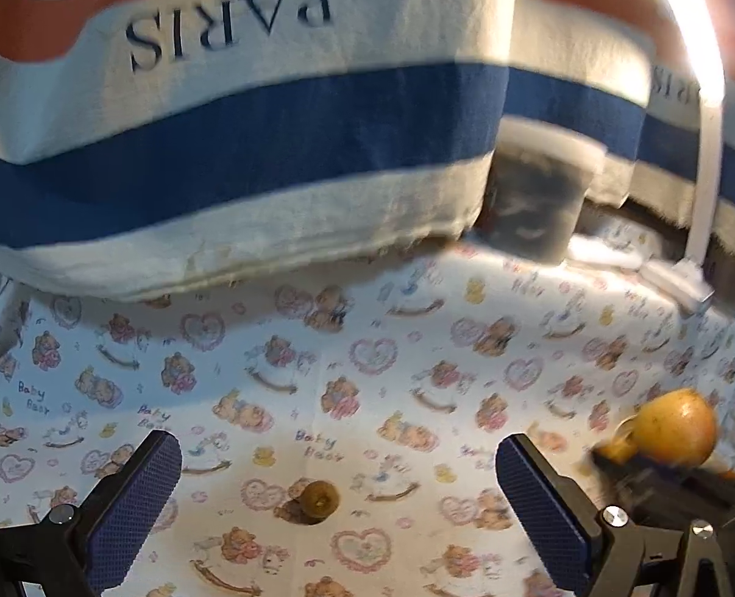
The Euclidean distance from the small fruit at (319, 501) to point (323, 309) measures 13.1cm.
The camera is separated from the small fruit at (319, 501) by 19.2cm.
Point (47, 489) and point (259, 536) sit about 15.8cm from each other.
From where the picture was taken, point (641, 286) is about 29.5cm away.
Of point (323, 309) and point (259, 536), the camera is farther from point (323, 309).
